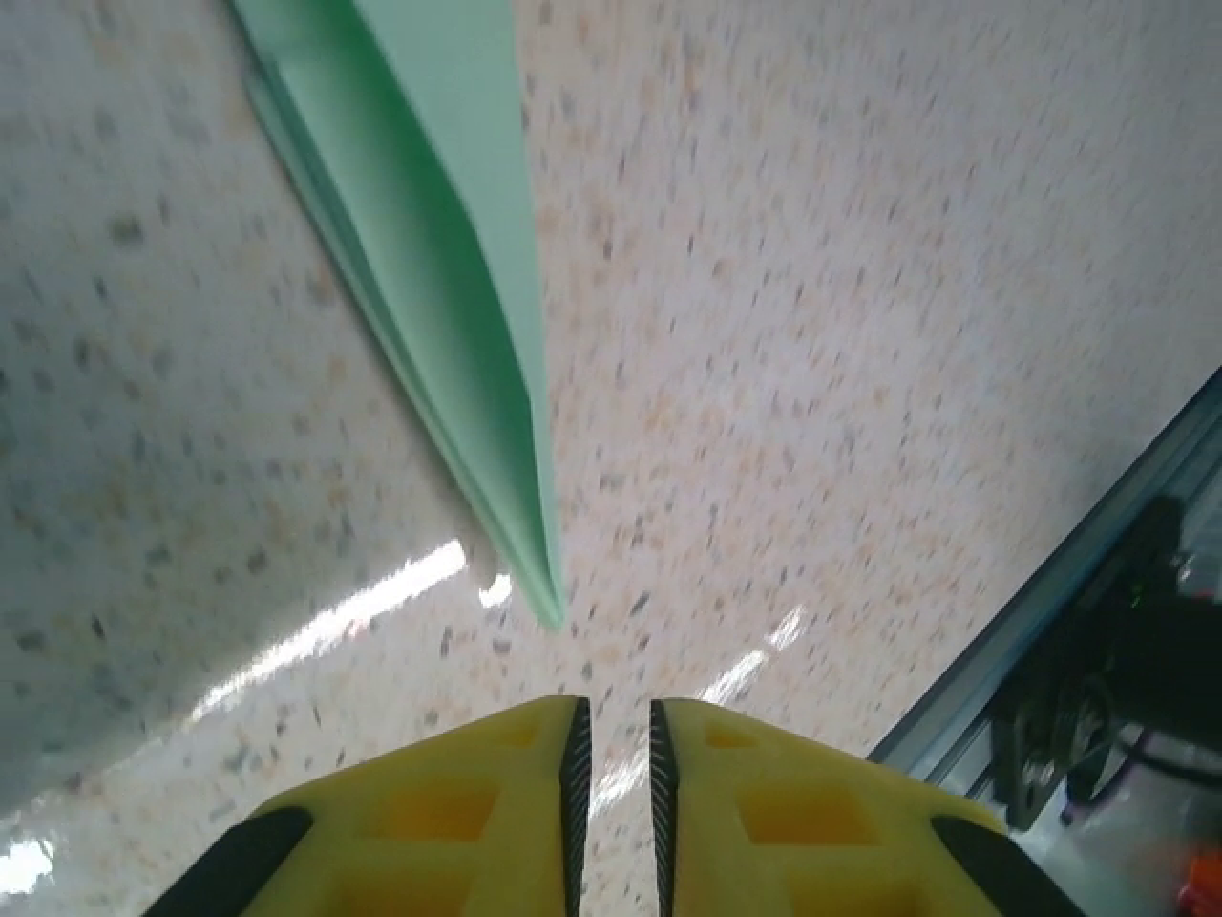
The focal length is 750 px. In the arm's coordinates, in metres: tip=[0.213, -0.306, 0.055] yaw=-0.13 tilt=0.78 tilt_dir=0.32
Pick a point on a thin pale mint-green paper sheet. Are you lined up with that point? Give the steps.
Thin pale mint-green paper sheet: at (405, 157)
Where the gripper would land if lowered vertically: (444, 623)
Error right in the picture ≈ -0.005 m
Error up in the picture ≈ 0.075 m
Picture right, in the arm's axes = (cos(yaw), sin(yaw)) = (cos(-0.13), sin(-0.13)) = (0.992, -0.130)
Picture up, in the arm's axes = (-sin(yaw), cos(yaw)) = (0.130, 0.992)
Move = error right × picture right + error up × picture up = -0.005 × (0.992, -0.130) + 0.075 × (0.130, 0.992) = (0.005, 0.075) m
New position = tip + move = (0.213, -0.306) + (0.005, 0.075) = (0.218, -0.231) m
Length of the move = √(0.005² + 0.075²) = 0.075 m
Lined up (within 0.02 m)? 0.075 ≥ 0.02, so no
